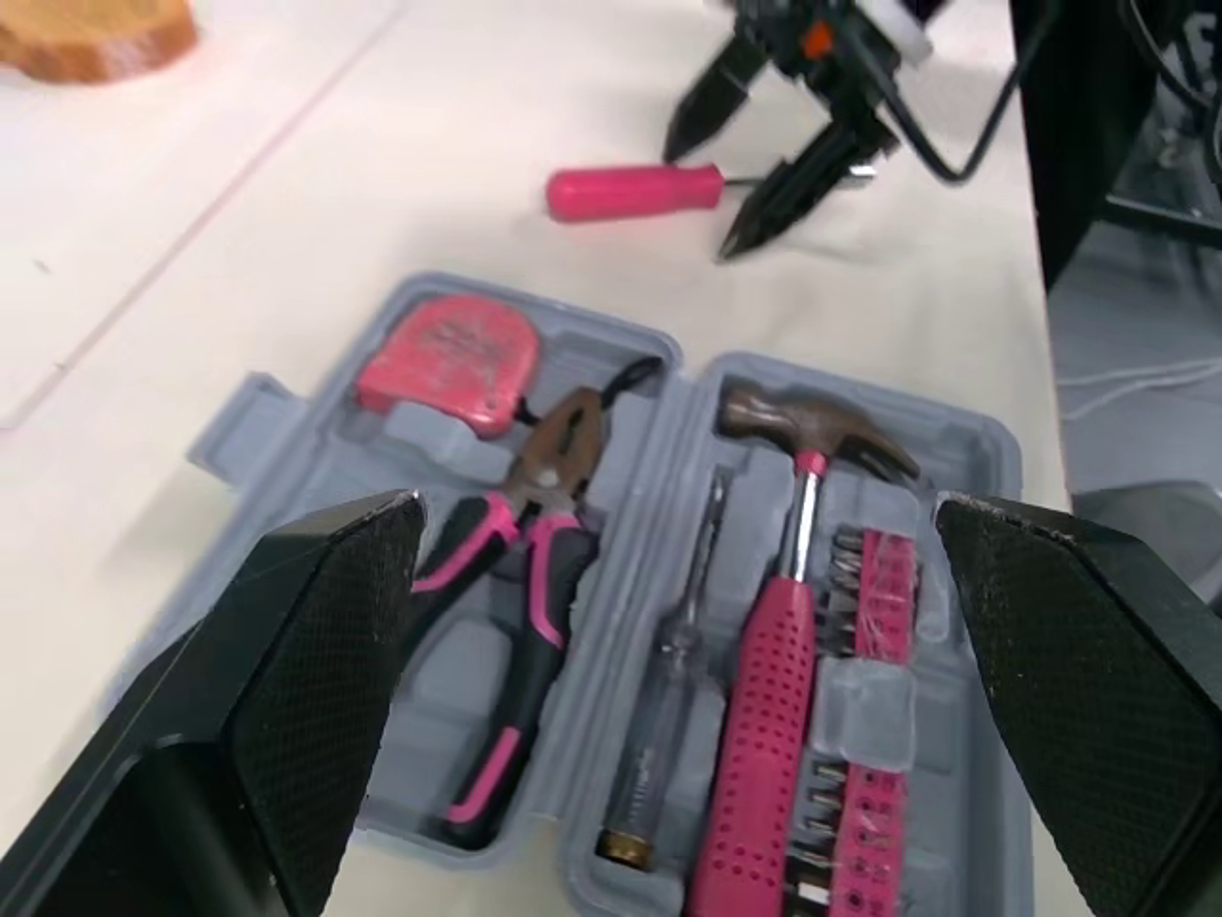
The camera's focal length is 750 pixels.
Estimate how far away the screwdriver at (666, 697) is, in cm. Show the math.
Physical size ~ 12.8 cm
Edge pixels: (621, 862), (728, 475)
Size in pixels = sqrt((728 - 621)**2 + (862 - 475)**2) = 402 px
Depth = focal length * physical size / size in pixels = 750 * 12.8 / 402 = 23.9 cm
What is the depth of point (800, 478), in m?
0.27
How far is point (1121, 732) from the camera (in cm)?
6.6
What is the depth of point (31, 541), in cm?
24.9
